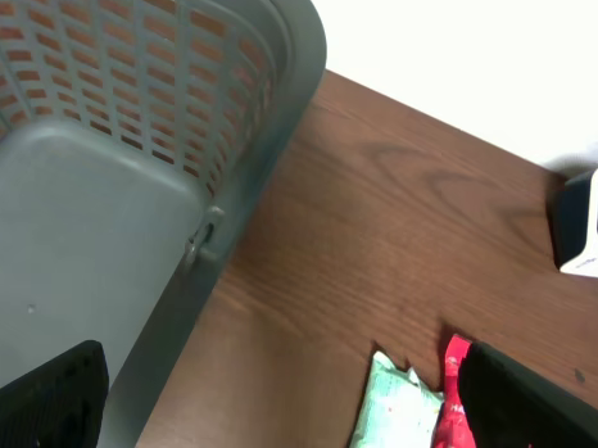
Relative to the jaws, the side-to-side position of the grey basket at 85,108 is 0.202 m to the left.
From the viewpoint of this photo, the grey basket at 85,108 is 0.431 m away.
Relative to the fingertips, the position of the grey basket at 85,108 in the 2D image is higher.
